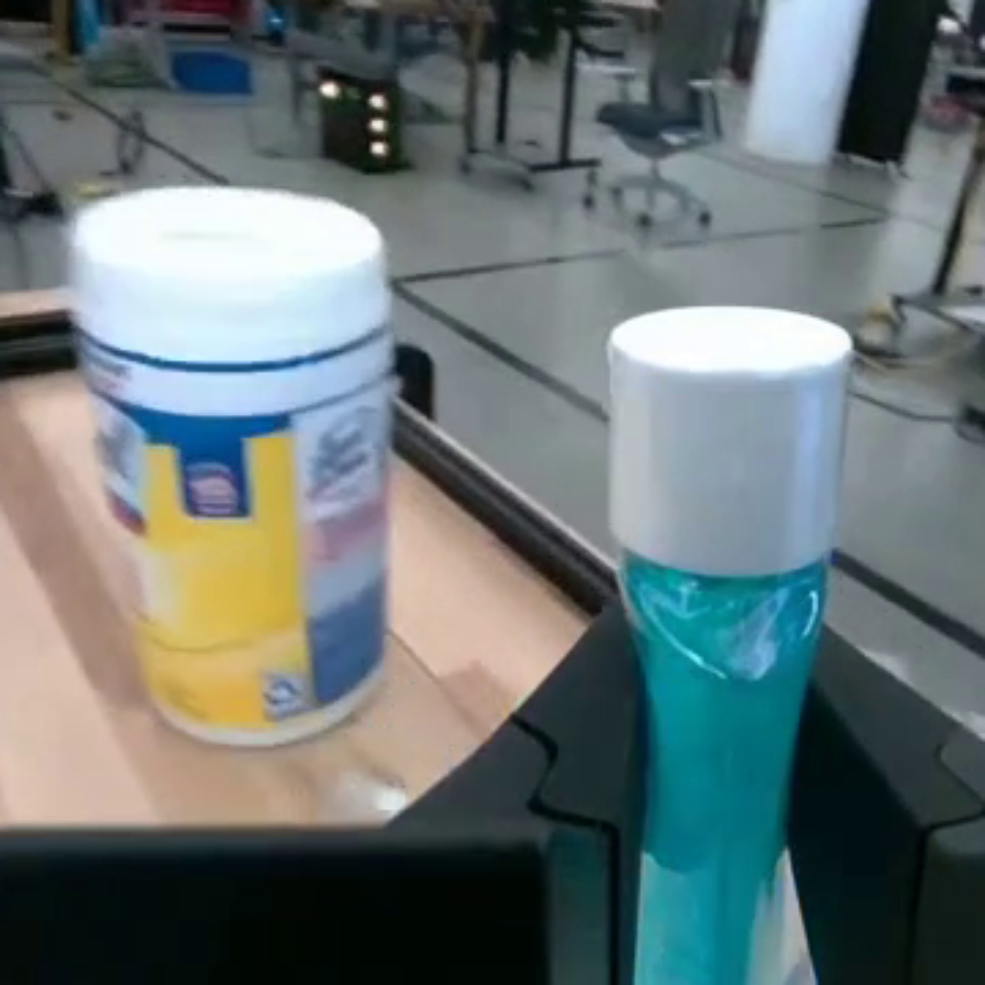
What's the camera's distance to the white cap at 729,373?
Close to 7.7 centimeters.
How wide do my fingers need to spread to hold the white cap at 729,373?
It measures about 2.1 centimeters.
